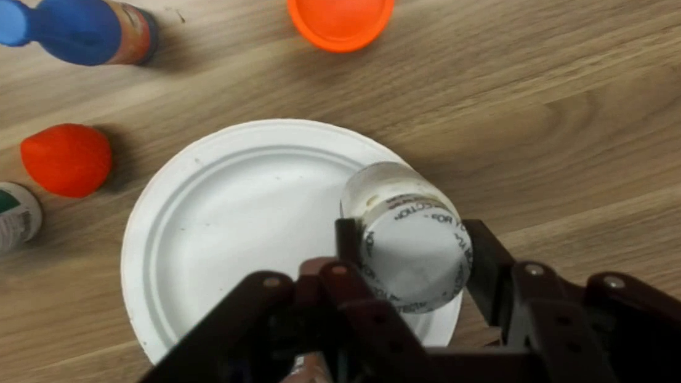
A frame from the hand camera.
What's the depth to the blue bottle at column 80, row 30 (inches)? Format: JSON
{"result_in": 7.5}

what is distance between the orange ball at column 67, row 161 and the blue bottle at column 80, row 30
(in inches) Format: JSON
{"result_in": 3.3}

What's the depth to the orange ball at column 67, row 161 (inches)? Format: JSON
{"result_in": 9.6}

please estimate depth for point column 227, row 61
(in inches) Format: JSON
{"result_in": 10.6}

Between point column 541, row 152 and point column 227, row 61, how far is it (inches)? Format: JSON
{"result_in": 8.0}

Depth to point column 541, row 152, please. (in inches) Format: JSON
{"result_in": 11.4}

